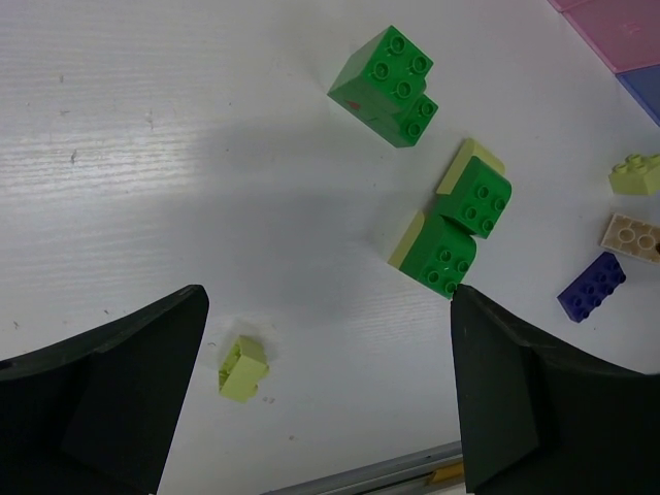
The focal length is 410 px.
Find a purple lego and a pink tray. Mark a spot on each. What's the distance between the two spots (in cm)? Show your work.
Purple lego: pixel (583, 296), depth ≈ 36.2 cm
Pink tray: pixel (620, 28), depth ≈ 29.3 cm
Difference across the image ≈ 20.4 cm
Depth difference = 36.2 − 29.3 = 6.9 cm
Distance = √(difference across the image² + depth difference²) = √(20.4² + 6.9²) = 21.5 cm
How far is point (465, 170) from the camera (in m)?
0.280
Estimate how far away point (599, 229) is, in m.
0.364
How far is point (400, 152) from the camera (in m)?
0.297
